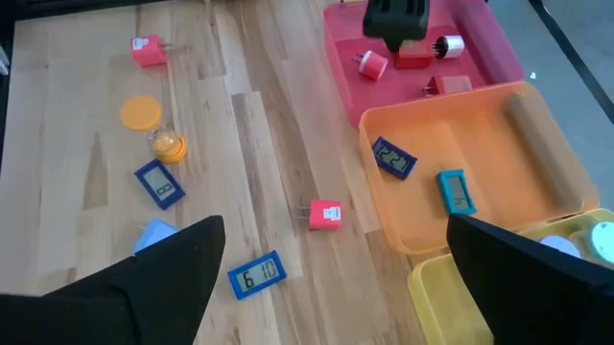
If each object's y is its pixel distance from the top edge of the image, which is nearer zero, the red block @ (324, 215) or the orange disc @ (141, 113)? the orange disc
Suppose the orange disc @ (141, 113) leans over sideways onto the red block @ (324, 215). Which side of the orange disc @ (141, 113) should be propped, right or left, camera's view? right
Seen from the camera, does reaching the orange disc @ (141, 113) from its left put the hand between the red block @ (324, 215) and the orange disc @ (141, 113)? no
